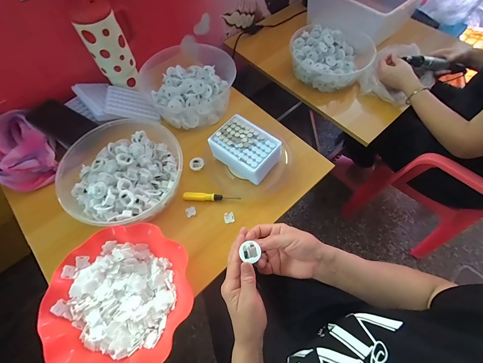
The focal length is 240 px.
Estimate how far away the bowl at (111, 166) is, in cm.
49.7
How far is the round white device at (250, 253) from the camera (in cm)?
36.4
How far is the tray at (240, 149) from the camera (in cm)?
52.9
